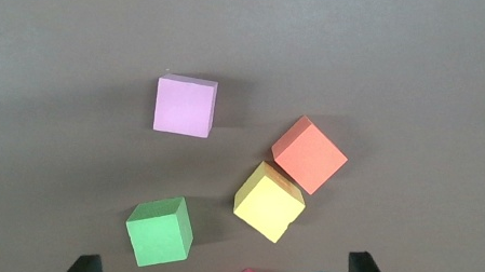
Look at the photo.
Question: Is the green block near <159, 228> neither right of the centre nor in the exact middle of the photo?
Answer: Yes

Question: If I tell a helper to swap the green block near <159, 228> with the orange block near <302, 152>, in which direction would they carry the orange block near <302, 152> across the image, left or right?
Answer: Left

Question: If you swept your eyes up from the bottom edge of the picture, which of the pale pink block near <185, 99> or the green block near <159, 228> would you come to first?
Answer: The green block

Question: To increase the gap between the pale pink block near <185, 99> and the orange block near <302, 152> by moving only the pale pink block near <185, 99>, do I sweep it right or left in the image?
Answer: Left

